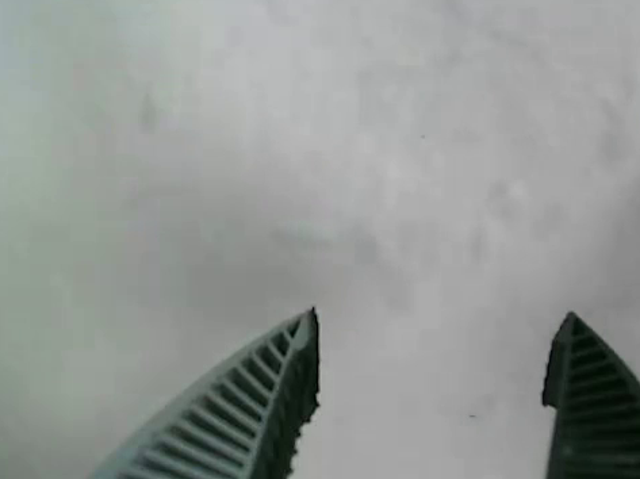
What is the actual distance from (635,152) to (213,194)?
0.358ft

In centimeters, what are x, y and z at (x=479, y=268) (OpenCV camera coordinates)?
(4.1, 0.7, 15.5)

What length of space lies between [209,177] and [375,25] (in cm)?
6.0

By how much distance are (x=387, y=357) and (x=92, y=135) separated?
0.10 metres

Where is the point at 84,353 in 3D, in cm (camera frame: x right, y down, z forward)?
(-6.3, 3.1, 16.9)

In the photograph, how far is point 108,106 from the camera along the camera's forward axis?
0.17 m

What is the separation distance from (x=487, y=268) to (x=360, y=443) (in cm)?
5.6

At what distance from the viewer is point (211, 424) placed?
0.10 metres

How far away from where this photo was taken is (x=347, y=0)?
0.16 meters

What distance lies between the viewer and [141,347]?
168mm

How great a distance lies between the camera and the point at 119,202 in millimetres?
169

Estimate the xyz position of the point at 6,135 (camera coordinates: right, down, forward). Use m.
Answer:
(-0.086, -0.029, 0.173)

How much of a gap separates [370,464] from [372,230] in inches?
2.39

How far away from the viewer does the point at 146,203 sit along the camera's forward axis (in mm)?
168

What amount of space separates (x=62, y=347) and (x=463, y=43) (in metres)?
0.13

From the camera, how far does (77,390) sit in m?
0.17

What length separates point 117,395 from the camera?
16.7 cm

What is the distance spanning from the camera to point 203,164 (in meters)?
0.17
